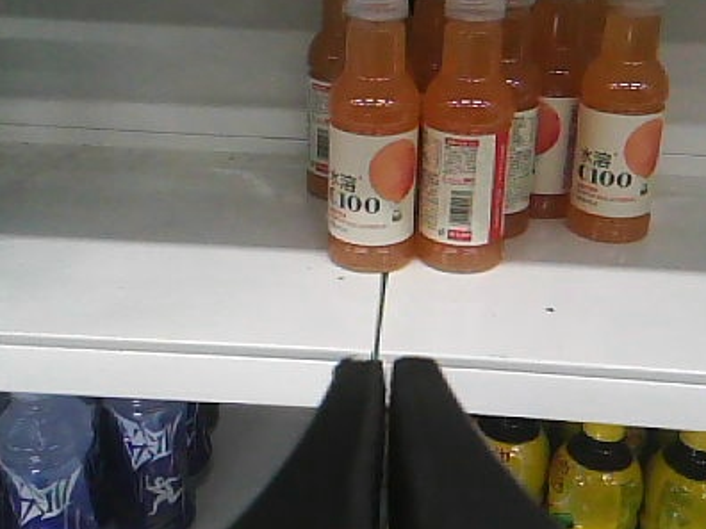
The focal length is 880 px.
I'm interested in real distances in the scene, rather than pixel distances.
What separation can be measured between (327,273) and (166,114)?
11.83 inches

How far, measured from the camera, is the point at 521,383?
20.97 inches

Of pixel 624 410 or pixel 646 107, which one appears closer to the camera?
pixel 624 410

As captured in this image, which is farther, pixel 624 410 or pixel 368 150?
pixel 368 150

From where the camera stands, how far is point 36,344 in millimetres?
554

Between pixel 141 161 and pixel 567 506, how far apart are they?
47.4 centimetres

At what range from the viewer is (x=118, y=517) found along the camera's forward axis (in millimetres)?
793

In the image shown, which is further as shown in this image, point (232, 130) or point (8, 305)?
point (232, 130)

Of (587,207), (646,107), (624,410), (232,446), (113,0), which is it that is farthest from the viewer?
(232,446)

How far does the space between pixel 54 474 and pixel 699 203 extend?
56.7 centimetres

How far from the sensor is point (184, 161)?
82.2 centimetres

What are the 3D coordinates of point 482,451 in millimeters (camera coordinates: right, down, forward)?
(13, 19, 93)

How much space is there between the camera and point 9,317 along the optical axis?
57.6 centimetres

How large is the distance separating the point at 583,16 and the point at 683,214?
19.5cm

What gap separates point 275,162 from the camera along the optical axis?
822mm

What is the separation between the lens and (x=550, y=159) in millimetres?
698

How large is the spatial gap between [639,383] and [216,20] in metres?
0.497

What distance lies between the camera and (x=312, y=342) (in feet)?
1.820

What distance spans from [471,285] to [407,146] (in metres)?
0.108

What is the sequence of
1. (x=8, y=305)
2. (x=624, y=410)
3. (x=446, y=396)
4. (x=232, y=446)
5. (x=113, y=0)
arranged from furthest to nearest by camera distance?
(x=232, y=446) → (x=113, y=0) → (x=8, y=305) → (x=624, y=410) → (x=446, y=396)

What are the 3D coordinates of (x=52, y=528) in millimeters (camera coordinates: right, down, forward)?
(-229, 201, 706)

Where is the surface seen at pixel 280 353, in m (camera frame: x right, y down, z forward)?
(-0.044, 0.054, 0.548)

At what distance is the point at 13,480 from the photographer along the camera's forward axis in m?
0.687
